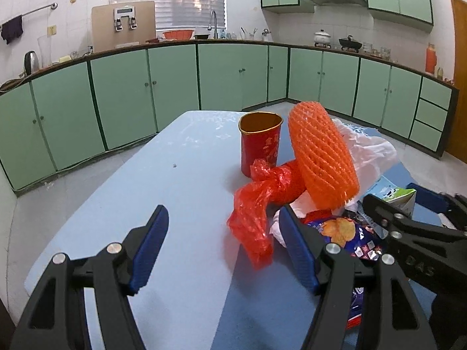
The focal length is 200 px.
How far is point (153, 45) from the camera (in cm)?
129.0
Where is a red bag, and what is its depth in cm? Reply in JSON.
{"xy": [256, 206], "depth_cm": 17.5}
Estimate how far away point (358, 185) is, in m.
0.170
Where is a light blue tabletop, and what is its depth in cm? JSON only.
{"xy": [173, 193], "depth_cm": 27.5}
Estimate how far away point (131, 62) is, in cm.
124.3
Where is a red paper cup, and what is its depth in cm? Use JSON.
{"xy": [260, 144], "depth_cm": 25.8}
